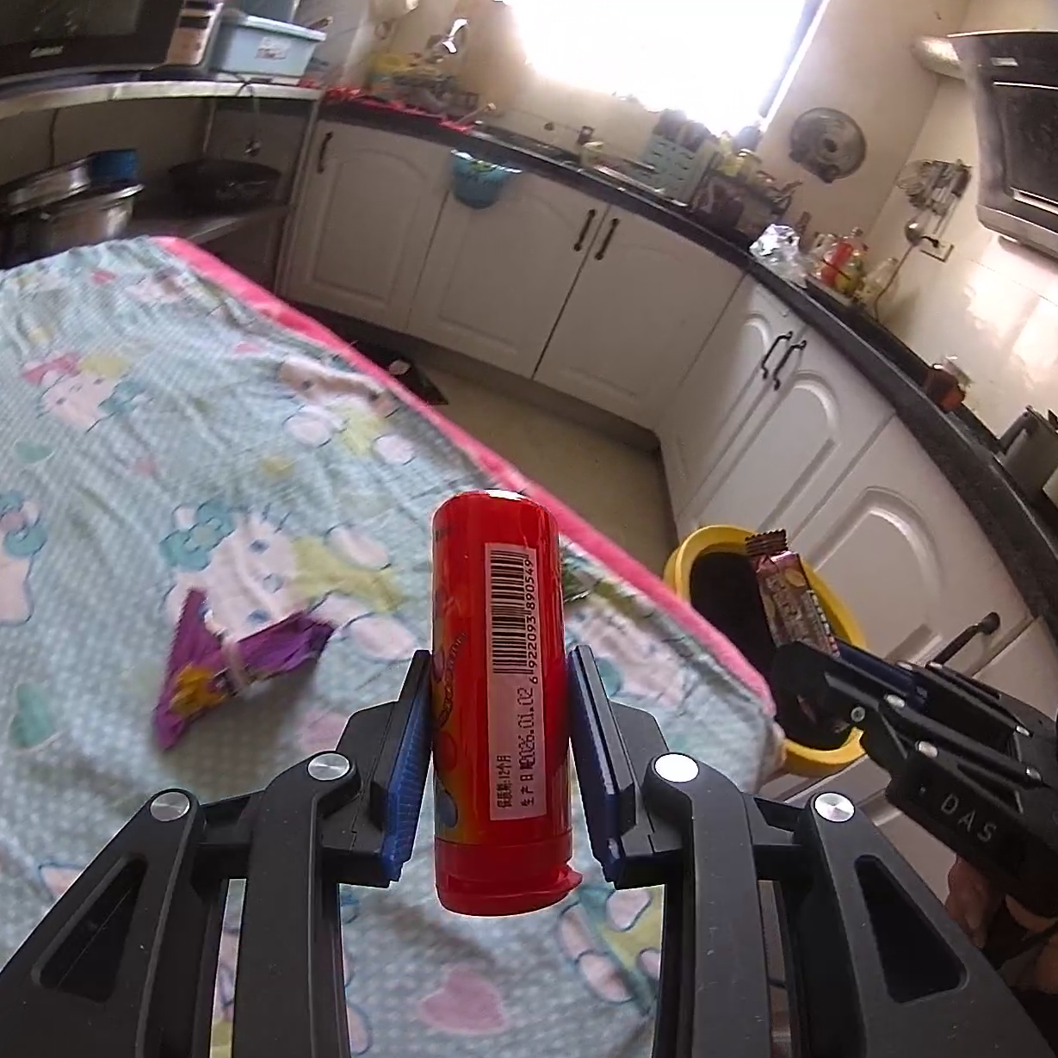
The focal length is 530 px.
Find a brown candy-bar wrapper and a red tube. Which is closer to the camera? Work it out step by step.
Brown candy-bar wrapper: pixel (795, 611), depth: about 17.5 cm
Red tube: pixel (503, 821), depth: about 9.2 cm
Compare the depths: 9.2 < 17.5
Closer: red tube
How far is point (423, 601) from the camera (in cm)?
26.6
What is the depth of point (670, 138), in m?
1.373
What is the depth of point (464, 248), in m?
1.298
